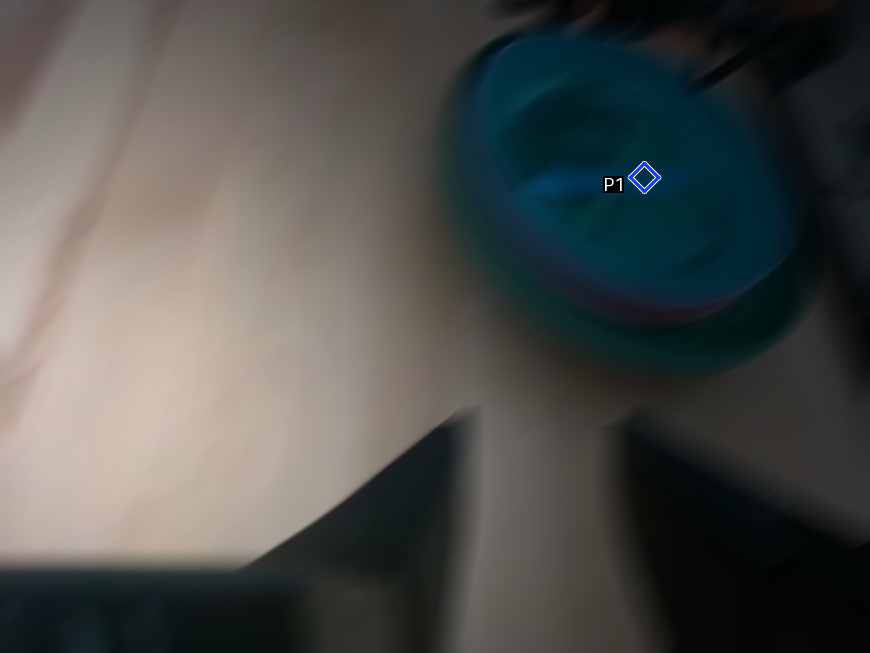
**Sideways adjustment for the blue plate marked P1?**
8.8 cm right

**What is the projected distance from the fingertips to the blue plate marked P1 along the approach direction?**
27.7 cm

